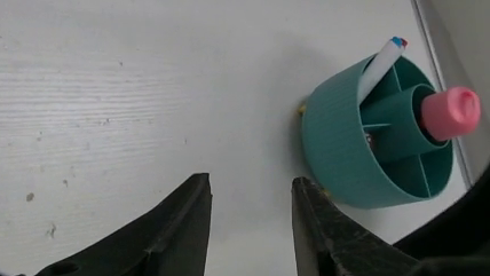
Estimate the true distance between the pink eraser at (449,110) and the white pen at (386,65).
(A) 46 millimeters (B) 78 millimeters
(B) 78 millimeters
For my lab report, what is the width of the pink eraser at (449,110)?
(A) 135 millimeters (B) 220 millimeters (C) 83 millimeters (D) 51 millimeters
(D) 51 millimeters
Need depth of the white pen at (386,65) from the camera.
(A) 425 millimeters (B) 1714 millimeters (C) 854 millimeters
(A) 425 millimeters
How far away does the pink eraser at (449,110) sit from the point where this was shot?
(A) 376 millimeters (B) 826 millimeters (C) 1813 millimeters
(A) 376 millimeters
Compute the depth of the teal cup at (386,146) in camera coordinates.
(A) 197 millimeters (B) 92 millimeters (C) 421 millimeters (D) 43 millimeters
(C) 421 millimeters
